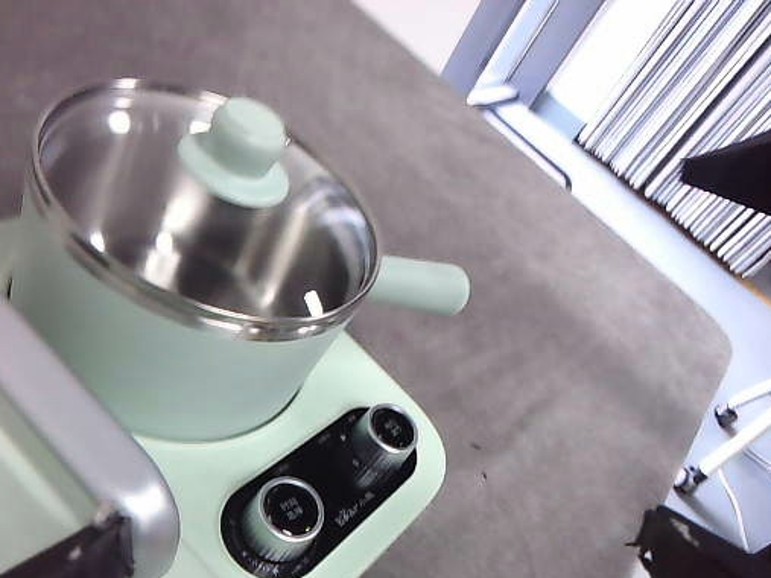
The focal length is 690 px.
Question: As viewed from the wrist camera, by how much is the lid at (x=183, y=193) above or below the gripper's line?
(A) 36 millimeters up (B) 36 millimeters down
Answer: (A)

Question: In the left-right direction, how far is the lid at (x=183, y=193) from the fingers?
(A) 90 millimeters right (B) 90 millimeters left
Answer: (B)

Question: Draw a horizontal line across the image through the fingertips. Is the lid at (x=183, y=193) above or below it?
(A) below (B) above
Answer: (B)

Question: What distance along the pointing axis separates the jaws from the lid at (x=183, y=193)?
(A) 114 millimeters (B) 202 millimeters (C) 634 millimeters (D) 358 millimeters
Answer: (B)

